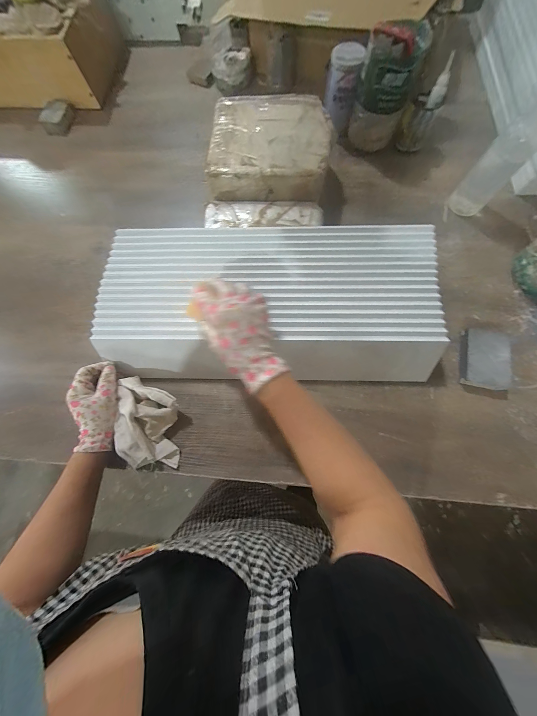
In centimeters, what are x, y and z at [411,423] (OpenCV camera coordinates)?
(24.3, 11.1, 40.8)

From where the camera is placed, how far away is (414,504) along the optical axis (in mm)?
1169

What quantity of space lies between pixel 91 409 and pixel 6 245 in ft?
1.628

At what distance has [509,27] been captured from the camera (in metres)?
0.567

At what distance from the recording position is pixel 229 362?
29.3 centimetres

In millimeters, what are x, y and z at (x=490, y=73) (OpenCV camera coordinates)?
(546, -699, 590)

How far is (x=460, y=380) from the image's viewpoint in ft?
1.378

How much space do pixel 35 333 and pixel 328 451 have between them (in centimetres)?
59.7

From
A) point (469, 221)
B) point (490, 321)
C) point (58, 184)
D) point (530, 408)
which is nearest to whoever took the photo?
point (530, 408)

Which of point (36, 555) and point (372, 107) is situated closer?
point (36, 555)

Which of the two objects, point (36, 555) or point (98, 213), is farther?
point (98, 213)

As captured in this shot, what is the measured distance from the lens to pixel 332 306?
388 millimetres

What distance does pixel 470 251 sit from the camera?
19.24 inches

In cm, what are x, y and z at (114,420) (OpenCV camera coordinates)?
(-25.2, 10.3, 39.3)

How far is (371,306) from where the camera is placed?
38.5 centimetres

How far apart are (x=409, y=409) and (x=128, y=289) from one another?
0.521 meters

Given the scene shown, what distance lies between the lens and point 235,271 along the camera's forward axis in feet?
1.338

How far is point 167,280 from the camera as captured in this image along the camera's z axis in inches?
16.11

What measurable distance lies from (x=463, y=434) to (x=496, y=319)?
0.232 meters

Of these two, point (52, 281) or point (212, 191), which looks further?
point (52, 281)

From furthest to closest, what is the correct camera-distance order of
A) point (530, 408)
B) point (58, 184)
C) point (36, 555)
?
point (58, 184), point (530, 408), point (36, 555)

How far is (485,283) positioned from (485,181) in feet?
0.605

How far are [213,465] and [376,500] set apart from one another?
26.6 centimetres
